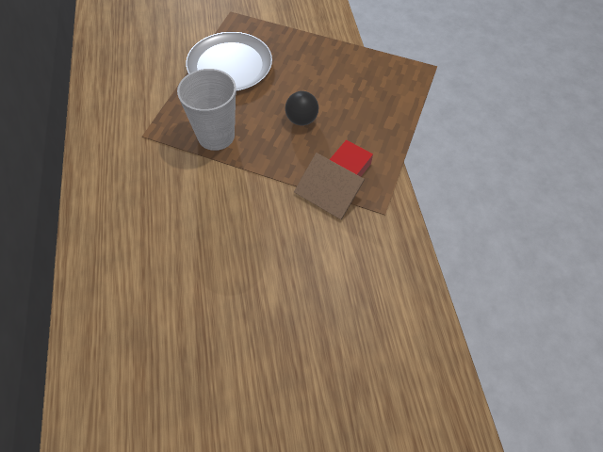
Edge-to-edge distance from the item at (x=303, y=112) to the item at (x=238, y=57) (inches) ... 3.2
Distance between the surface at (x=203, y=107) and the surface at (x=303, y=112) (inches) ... 6.5
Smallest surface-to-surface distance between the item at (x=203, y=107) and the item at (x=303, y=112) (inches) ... 3.4
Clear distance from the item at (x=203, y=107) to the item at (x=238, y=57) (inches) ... 2.3
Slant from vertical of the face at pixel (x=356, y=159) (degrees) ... 90
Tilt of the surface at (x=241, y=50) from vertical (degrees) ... 90
